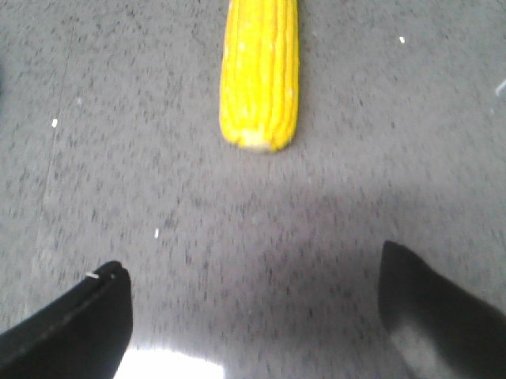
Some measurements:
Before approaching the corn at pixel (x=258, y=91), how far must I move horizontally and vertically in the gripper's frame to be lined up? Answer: right by 0.1 centimeters / up by 3.8 centimeters
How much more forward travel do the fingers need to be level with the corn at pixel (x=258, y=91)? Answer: roughly 14.6 centimeters
